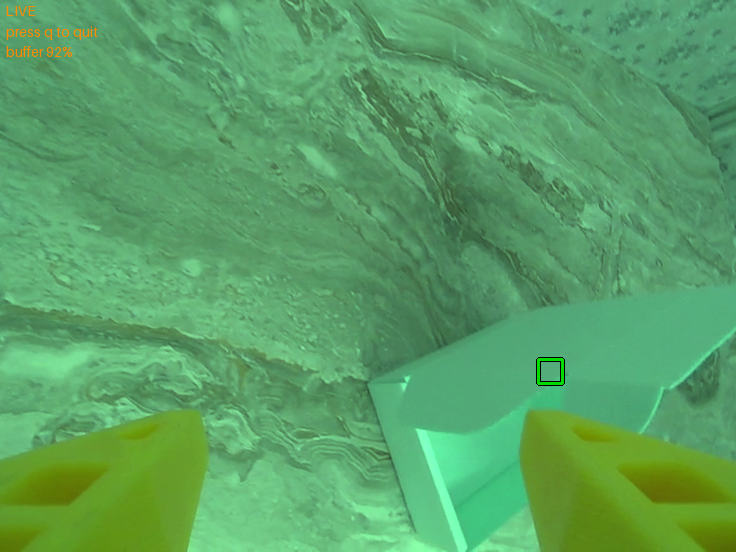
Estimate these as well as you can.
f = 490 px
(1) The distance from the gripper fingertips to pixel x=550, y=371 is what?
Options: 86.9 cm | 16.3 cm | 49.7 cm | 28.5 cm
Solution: 16.3 cm
